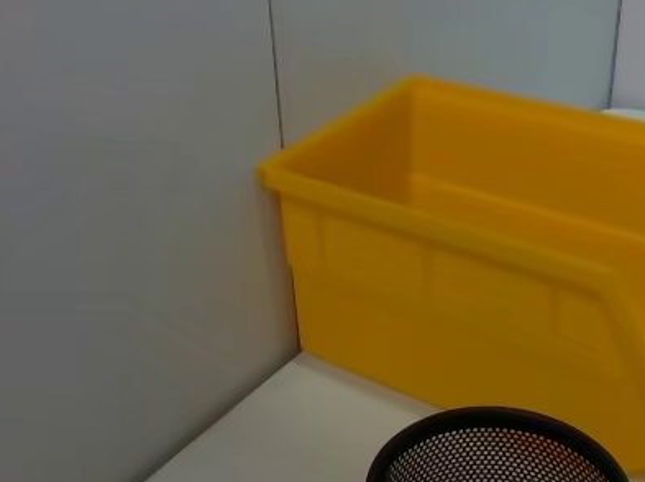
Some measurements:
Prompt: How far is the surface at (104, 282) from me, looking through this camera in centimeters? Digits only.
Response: 42.0

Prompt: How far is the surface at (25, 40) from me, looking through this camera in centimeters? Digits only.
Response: 35.8

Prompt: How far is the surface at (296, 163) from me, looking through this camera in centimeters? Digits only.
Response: 49.1

